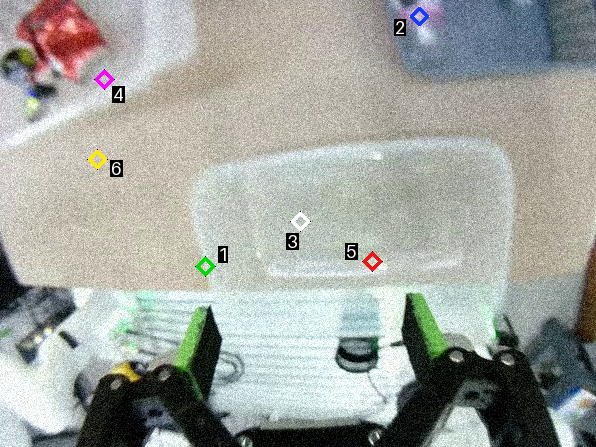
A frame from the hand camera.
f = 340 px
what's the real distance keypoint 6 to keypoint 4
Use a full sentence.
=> The segment joining keypoint 6 and keypoint 4 has a length of 12.7 centimeters.
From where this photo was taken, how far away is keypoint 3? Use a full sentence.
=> Seen from the camera, keypoint 3 lies at a depth of 43.8 centimeters.
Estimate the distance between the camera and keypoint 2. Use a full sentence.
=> From the lens, keypoint 2 is about 31.2 centimeters away.
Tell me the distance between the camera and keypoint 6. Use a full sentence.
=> The distance from the camera to keypoint 6 is 46.7 centimeters.
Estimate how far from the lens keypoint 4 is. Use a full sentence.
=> The scene depth at keypoint 4 is 41.4 centimeters.
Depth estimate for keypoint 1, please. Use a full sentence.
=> The camera is separated from keypoint 1 by 48.4 centimeters.
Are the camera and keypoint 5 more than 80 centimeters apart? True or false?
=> False
